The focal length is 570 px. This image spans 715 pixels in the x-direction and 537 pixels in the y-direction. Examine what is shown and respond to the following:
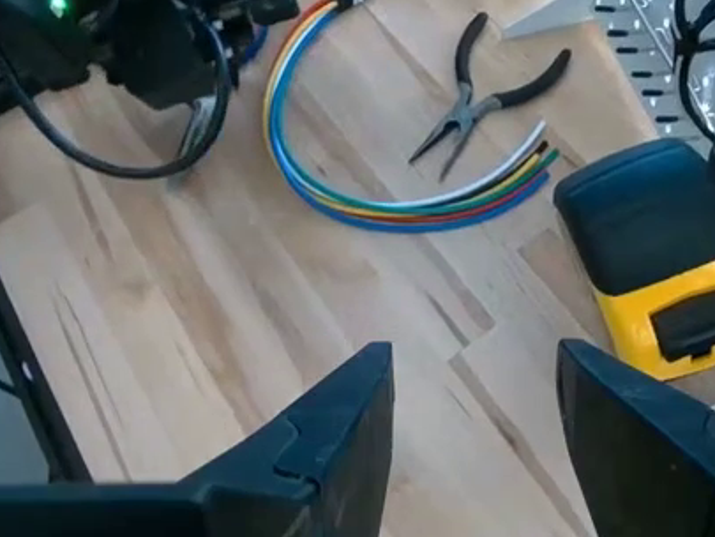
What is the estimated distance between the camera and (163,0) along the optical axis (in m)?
0.349

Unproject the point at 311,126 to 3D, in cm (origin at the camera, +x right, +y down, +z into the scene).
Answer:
(-3.5, -11.2, 45.6)

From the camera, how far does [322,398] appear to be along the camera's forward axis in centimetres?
8.0

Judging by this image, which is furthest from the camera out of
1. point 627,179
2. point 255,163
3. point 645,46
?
point 255,163

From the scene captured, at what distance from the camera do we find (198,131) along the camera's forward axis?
467 mm

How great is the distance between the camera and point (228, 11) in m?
0.392

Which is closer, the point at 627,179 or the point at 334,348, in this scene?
the point at 627,179

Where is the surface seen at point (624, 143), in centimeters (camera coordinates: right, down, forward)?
(20.0, -9.3, 40.5)

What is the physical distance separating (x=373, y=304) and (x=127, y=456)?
18.7 cm

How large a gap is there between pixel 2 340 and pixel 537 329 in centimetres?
37.6

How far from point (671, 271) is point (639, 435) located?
0.105 metres

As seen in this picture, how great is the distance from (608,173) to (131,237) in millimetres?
368

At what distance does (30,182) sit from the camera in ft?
1.577

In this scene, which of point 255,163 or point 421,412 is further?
point 255,163

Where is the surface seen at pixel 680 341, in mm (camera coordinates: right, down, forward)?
(96, 22, 159)

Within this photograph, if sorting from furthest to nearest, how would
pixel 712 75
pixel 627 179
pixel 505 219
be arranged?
1. pixel 505 219
2. pixel 712 75
3. pixel 627 179

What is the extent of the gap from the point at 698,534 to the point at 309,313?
0.350 metres

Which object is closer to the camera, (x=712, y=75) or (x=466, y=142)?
(x=712, y=75)

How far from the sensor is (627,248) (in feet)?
0.531

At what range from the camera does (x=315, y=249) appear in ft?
1.370

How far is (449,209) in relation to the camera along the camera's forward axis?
404 millimetres

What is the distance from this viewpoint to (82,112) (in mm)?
498

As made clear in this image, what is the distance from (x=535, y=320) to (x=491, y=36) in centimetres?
24.3
